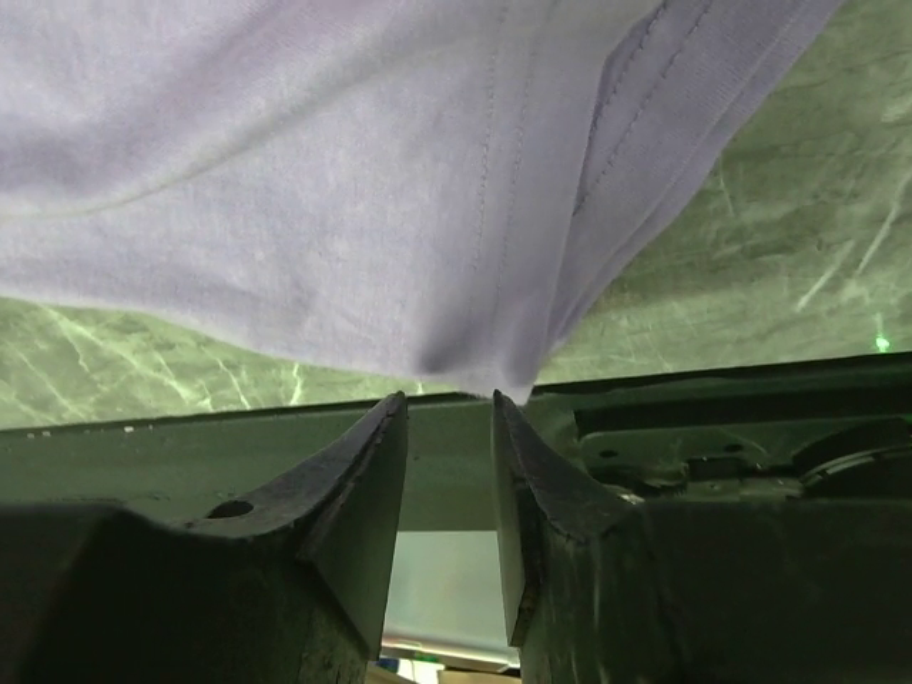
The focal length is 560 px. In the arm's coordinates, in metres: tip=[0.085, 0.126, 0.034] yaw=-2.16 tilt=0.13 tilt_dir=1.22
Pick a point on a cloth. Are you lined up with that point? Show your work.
Cloth: pixel (403, 188)
Going straight down, the gripper lands at: (454, 367)
Error right in the picture ≈ -0.011 m
Error up in the picture ≈ 0.055 m
Picture right, in the arm's axes = (cos(yaw), sin(yaw)) = (cos(-2.16), sin(-2.16)) = (-0.556, -0.831)
Picture up, in the arm's axes = (-sin(yaw), cos(yaw)) = (0.831, -0.556)
Move = error right · picture right + error up · picture up = -0.011 · (-0.556, -0.831) + 0.055 · (0.831, -0.556) = (0.052, -0.021) m
Target = tip + move = (0.085, 0.126) + (0.052, -0.021) = (0.137, 0.105) m
Distance to move = √(0.052² + (-0.021)²) = 0.056 m
Lined up (within 0.02 m)? 0.056 ≥ 0.02, so no
